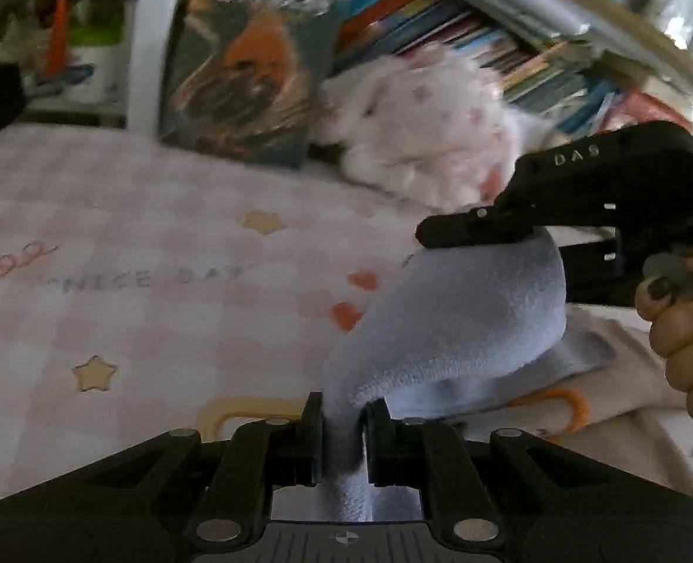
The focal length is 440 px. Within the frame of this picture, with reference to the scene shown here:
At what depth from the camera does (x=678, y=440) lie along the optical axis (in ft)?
0.946

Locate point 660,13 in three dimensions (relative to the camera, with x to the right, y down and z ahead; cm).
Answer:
(39.7, -34.6, 37.2)

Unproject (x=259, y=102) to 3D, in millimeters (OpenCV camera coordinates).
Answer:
(-87, -179, 408)

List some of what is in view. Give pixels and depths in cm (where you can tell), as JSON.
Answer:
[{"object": "large dark book", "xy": [248, 55], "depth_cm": 39.0}, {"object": "pink checked bedsheet", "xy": [125, 255], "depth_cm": 28.7}, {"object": "lavender knit garment", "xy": [460, 325]}]

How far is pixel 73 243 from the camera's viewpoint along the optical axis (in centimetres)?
28.1

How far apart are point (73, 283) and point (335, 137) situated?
30.0 cm

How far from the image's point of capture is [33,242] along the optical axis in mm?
269

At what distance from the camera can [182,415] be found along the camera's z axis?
0.209 m

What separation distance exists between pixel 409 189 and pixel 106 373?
336mm

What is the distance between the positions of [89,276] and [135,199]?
0.107 metres

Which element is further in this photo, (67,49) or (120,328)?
(67,49)

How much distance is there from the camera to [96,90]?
45.6cm

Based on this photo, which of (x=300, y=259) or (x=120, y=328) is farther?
(x=300, y=259)

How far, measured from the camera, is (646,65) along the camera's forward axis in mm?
519

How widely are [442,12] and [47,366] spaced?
1.797ft

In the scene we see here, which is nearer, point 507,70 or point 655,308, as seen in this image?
point 655,308

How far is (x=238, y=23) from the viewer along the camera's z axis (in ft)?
1.237

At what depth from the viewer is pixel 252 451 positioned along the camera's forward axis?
0.273ft
